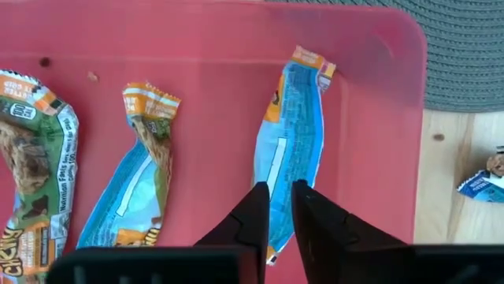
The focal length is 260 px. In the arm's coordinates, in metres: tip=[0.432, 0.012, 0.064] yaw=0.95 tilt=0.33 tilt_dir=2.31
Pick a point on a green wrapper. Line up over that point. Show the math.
Green wrapper: pixel (28, 170)
Going straight down, the gripper lands at: (267, 176)
Gap right in the picture: about -0.132 m
Gap up in the picture: about 0.004 m
Picture right, in the arm's axes = (cos(yaw), sin(yaw)) = (cos(0.95), sin(0.95)) = (0.582, 0.813)
Picture up, in the arm's axes = (-sin(yaw), cos(yaw)) = (-0.813, 0.582)
Move = gap right * picture right + gap up * picture up = -0.132 * (0.582, 0.813) + 0.004 * (-0.813, 0.582) = (-0.080, -0.105) m
New position = tip + move = (0.432, 0.012) + (-0.080, -0.105) = (0.352, -0.093) m
Length of the move = sqrt((-0.080)^2 + (-0.105)^2) = 0.132 m
Lined up already (within 0.02 m)? 0.132 >= 0.02, so no
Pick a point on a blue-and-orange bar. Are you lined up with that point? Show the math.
Blue-and-orange bar: pixel (287, 135)
Going straight down, the gripper lands at: (267, 176)
Gap right in the picture: about 0.010 m
Gap up in the picture: about 0.023 m
Picture right, in the arm's axes = (cos(yaw), sin(yaw)) = (cos(0.95), sin(0.95)) = (0.582, 0.813)
Picture up, in the arm's axes = (-sin(yaw), cos(yaw)) = (-0.813, 0.582)
Move = gap right * picture right + gap up * picture up = 0.010 * (0.582, 0.813) + 0.023 * (-0.813, 0.582) = (-0.013, 0.022) m
New position = tip + move = (0.432, 0.012) + (-0.013, 0.022) = (0.419, 0.034) m
Length of the move = sqrt((-0.013)^2 + 0.022^2) = 0.026 m
Lined up (within 0.02 m)? 0.026 >= 0.02, so no
